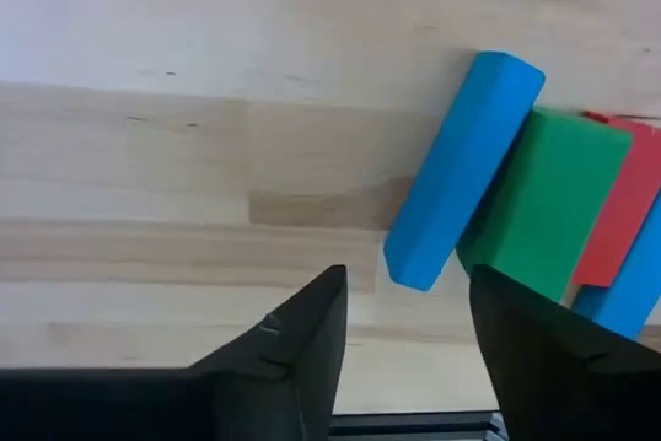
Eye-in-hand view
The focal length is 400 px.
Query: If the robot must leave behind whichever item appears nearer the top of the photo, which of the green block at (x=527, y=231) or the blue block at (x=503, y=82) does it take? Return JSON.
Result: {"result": "the green block"}
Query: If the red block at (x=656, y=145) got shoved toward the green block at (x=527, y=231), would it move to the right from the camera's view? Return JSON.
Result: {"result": "no"}
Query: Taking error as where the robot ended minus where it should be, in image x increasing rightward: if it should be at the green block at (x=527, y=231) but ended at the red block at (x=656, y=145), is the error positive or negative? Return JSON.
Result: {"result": "positive"}
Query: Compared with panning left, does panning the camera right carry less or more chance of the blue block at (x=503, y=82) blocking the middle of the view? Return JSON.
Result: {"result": "more"}
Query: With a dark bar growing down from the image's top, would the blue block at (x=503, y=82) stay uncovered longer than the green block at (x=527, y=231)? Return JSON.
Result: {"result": "no"}
